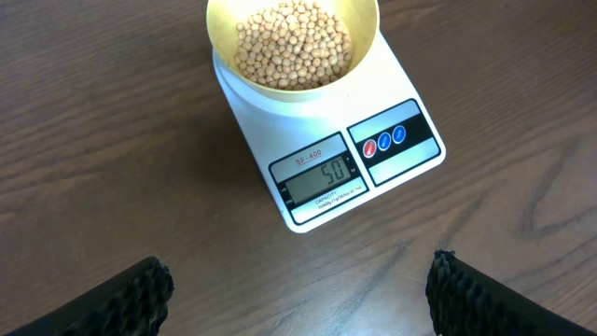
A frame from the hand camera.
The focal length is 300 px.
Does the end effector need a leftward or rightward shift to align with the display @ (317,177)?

right

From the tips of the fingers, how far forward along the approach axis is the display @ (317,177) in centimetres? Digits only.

14.9

